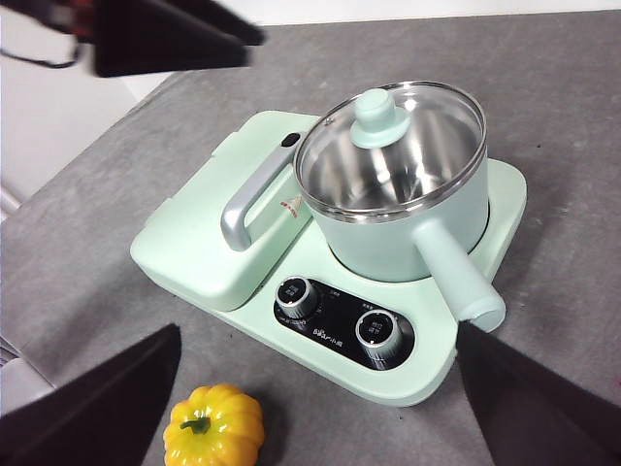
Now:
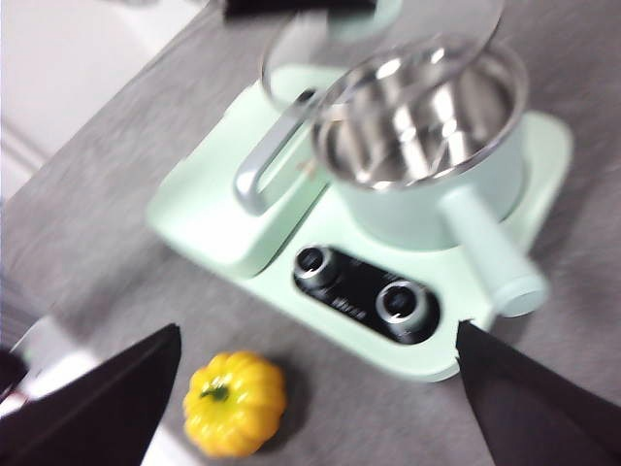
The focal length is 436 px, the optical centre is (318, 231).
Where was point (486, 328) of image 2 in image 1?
[455, 351]
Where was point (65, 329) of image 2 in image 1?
[38, 367]
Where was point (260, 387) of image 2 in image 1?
[240, 418]
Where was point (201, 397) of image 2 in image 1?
[182, 428]
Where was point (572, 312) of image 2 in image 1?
[536, 339]
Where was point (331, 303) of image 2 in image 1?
[310, 333]
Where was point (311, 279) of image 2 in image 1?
[293, 309]
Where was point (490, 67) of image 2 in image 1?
[456, 115]
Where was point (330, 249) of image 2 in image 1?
[311, 281]
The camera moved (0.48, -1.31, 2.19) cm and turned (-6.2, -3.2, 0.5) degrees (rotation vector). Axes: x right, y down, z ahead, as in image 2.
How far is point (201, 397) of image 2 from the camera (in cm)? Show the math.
Match in image 1: (182, 428)
Lens distortion: small
With the camera's turn undone = (182, 428) rotated by (6.2, 3.2, -0.5) degrees = (215, 372)
Shift in y = 372 - 397 = -25 px
Pixels from centre = 372 - 231 = 141 px
Depth = (focal length * move down - pixels from centre * move ahead) / shift = (436 * (-1.31) - 141 * 2.19) / (-25) = (-571.16 - 308.79) / (-25) = -879.95 / (-25) = 35.2 cm
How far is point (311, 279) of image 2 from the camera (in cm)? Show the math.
Match in image 1: (293, 309)
Lens distortion: small
With the camera's turn undone = (293, 309) rotated by (6.2, 3.2, -0.5) degrees = (318, 261)
Shift in y = 261 - 279 = -18 px
Pixels from centre = 261 - 231 = 30 px
Depth = (focal length * move down - pixels from centre * move ahead) / shift = (436 * (-1.31) - 30 * 2.19) / (-18) = (-571.16 - 65.7) / (-18) = -636.86 / (-18) = 35.4 cm
